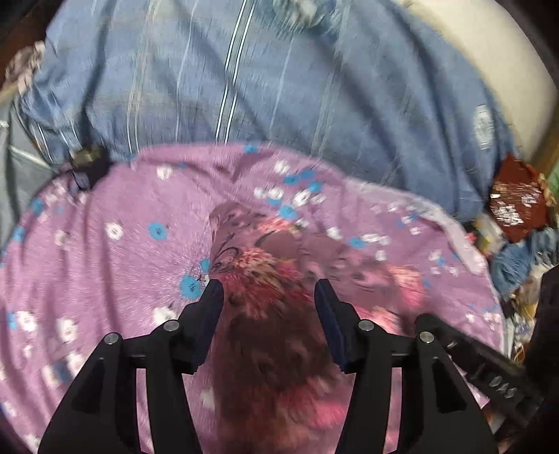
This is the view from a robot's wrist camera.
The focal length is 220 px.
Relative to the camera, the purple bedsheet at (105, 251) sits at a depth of 6.8 inches.
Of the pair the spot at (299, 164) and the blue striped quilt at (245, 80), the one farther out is the spot at (299, 164).
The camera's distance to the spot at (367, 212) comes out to 12.6 inches.
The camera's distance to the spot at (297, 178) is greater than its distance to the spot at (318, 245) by 4.4 inches.
